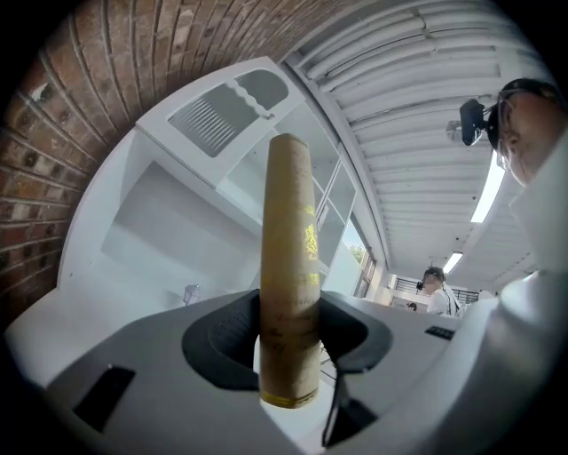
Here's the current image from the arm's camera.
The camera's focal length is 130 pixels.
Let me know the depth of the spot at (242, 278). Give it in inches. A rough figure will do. 28
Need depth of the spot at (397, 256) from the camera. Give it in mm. 3488
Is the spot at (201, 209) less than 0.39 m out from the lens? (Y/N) N
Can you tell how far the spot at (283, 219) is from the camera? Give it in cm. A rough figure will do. 10
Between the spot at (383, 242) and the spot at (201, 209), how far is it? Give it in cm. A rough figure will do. 367
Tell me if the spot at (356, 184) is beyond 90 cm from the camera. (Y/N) Y
